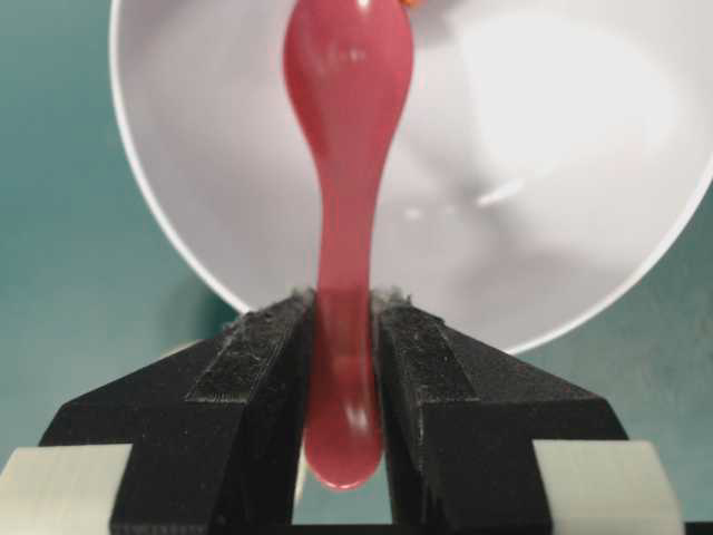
distance from camera to the spoon seen at (344, 113)	6.7 in
distance from camera to point (668, 443)	10.8 in
distance from camera to point (183, 194)	8.2 in
